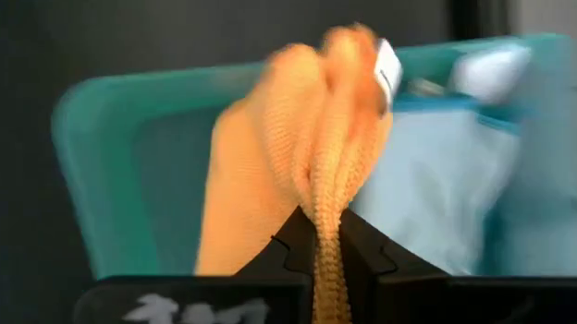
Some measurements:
Can you tell how far the spot at pixel <546, 225> is from the camera?
=> 18.5 centimetres
Is it more than 40 centimetres from the camera to the spot at pixel <183, 186>? Yes or no?
=> no
What is the true 3D distance from the spot at pixel <315, 234> to the spot at pixel <546, 225>?
=> 19.0 centimetres
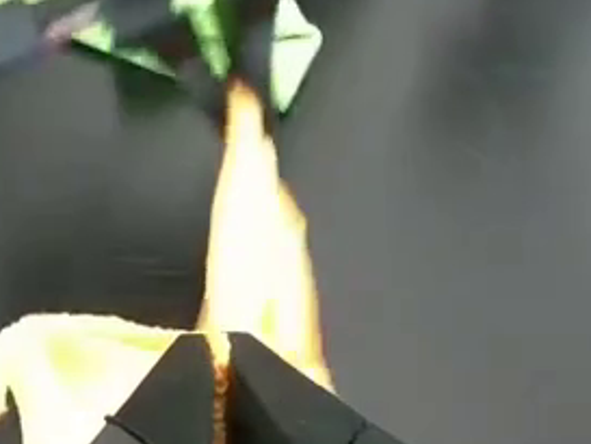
Can you tell how far the spot at pixel <37, 139> is from the camera?
=> 33.9 centimetres
Is it more than 70 centimetres from the camera to the spot at pixel <375, 284>? Yes or no?
=> no
What is the true 3D distance from the spot at pixel <20, 115> to the spot at pixel <375, 76>?
=> 19.6 centimetres
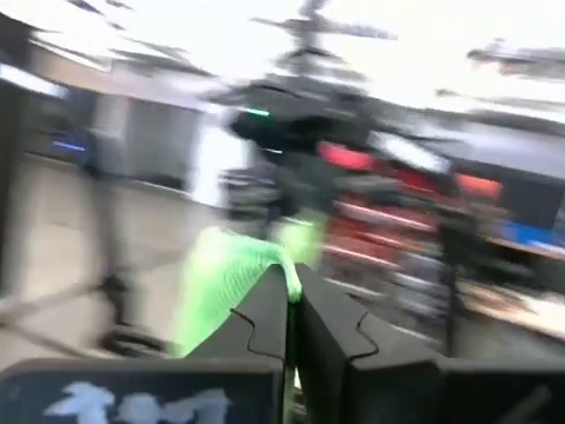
Can you tell how far the spot at pixel <170, 191> is from the camera?
=> 424.0 centimetres
Is it more than 900 centimetres from the camera to the spot at pixel <244, 32>? Yes or no?
=> no
What is the true 3D distance from the spot at pixel <2, 163> to the spot at pixel <276, 140>?
=> 236.2 centimetres
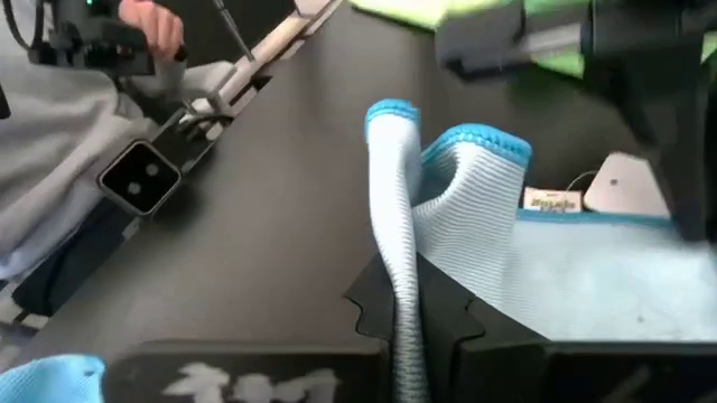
Can you tell how far the small tag at pixel <548, 202> is from the camera?
=> 17.7 centimetres
Is it more than 31 centimetres from the camera to the spot at pixel <624, 302>? Yes or no?
=> no
What is the true 3D distance from the spot at pixel <354, 80> to the small tag at pixel <548, 202>?
=> 19.1 centimetres
